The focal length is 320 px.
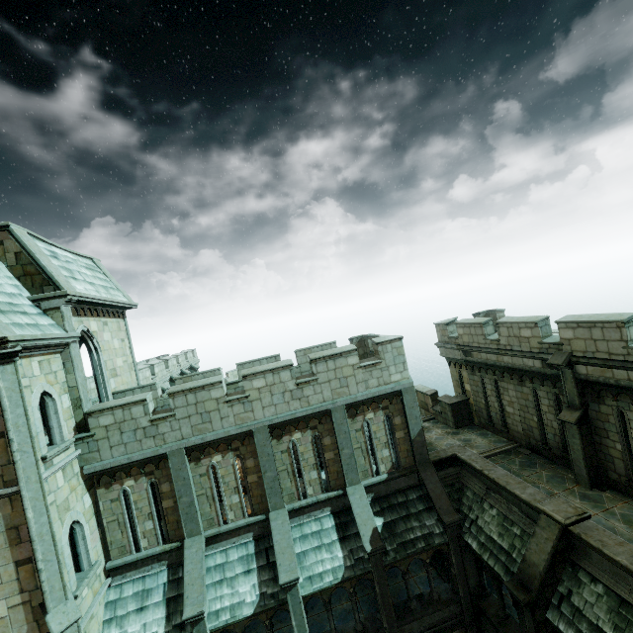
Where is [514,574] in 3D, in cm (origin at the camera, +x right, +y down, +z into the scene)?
(628, 815, 1002)

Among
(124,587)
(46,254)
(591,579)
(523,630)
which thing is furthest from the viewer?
(46,254)

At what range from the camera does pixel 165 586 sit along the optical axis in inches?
450

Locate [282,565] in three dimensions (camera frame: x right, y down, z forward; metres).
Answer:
(-1.22, 8.91, 11.34)

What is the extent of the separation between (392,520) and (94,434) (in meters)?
11.8

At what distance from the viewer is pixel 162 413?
11977 mm

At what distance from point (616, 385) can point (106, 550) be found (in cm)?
1853

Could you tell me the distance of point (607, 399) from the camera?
1045 cm

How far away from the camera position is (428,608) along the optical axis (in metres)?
12.2

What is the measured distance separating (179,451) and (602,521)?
14130 mm

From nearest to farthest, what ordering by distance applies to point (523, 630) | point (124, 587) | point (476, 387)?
point (523, 630) < point (124, 587) < point (476, 387)

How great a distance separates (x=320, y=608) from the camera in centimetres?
1419

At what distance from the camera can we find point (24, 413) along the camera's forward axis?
9148 millimetres

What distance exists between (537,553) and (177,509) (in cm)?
1207

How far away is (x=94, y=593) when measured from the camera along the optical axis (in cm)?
1072

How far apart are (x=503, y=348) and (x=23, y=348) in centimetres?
1778

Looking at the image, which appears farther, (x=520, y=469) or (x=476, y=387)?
(x=476, y=387)

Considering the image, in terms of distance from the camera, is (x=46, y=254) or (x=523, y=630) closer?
(x=523, y=630)

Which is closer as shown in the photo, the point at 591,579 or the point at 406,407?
the point at 591,579

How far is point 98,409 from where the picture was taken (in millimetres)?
11430

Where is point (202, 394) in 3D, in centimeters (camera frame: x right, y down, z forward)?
(-438, 298, 1213)

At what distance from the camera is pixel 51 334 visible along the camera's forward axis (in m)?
10.5

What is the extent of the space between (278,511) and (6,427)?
9.24 m
